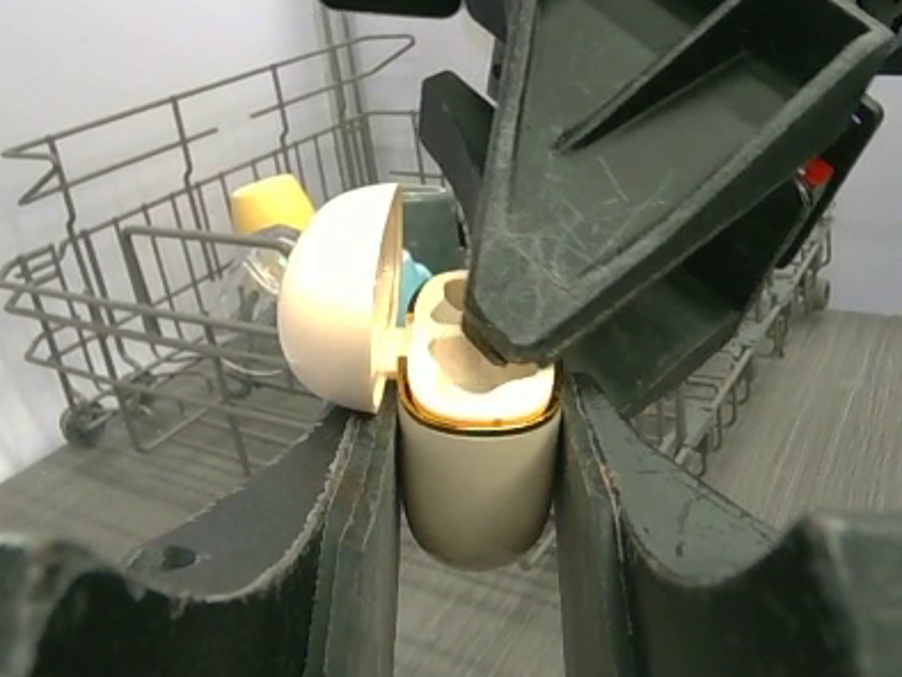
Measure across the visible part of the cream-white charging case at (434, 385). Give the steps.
Real size: about 5.3 cm
Opposite edges: (312, 220), (541, 531)
Apparent size = sqrt((541 - 312)^2 + (531 - 220)^2) = 386 px
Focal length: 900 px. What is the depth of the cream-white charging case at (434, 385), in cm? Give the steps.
Depth = focal length * real size / apparent size = 900 * 5.3 / 386 = 12.4 cm
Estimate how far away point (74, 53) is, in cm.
71.9
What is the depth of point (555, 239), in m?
0.128
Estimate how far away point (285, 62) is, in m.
0.889
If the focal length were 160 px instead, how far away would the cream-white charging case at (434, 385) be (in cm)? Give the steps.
Depth = focal length * real size / apparent size = 160 * 5.3 / 386 = 2.2 cm
